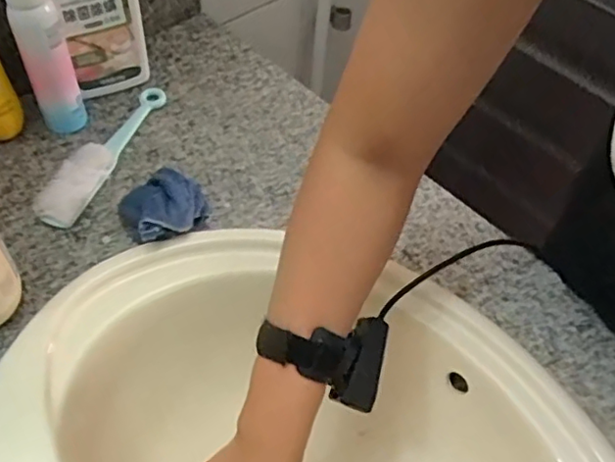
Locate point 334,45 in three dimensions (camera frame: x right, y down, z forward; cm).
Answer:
(3.7, -28.0, 96.4)

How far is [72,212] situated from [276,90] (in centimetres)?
26.7

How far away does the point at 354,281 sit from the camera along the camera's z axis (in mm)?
417

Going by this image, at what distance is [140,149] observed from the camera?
2.026 feet

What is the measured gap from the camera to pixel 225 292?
1.785 feet

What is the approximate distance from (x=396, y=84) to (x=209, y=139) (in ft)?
1.054

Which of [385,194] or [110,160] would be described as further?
[110,160]

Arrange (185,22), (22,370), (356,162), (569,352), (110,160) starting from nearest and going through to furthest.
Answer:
(356,162)
(22,370)
(569,352)
(110,160)
(185,22)

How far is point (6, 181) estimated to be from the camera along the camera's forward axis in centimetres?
57.9

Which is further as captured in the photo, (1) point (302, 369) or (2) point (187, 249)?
(2) point (187, 249)

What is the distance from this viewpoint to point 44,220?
548mm

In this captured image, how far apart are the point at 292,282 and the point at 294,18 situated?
1.993ft

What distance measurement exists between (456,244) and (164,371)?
293mm

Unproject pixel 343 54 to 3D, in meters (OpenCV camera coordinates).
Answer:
(0.050, -0.267, 0.967)

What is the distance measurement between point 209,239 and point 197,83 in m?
0.230

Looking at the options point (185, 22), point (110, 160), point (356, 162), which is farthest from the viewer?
point (185, 22)

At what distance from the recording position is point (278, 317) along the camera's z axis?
41.6 centimetres

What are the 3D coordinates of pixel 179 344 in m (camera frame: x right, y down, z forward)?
(-0.116, 0.103, 0.527)

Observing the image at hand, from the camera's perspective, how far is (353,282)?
417 mm

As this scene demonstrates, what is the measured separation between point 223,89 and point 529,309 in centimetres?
39.3

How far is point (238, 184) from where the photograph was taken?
605 mm

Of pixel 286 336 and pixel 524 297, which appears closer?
pixel 286 336

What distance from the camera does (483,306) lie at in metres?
0.538
